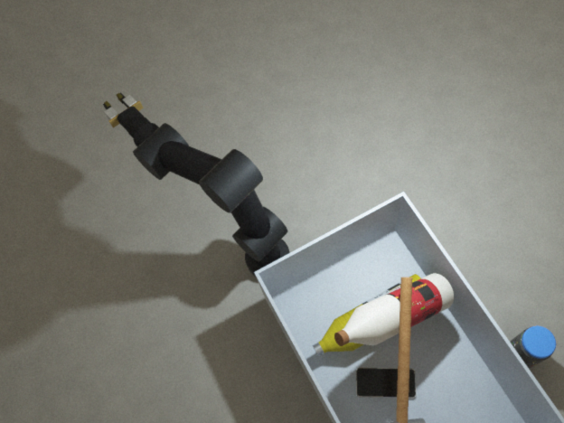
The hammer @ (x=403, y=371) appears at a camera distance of 4 ft.
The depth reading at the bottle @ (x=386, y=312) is 4 ft.
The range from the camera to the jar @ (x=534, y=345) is 4 ft.
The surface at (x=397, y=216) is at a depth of 5 ft.
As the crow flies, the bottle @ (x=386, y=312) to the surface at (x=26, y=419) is 3 ft.
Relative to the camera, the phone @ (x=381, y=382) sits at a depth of 5 ft.
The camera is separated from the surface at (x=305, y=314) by 5 ft.
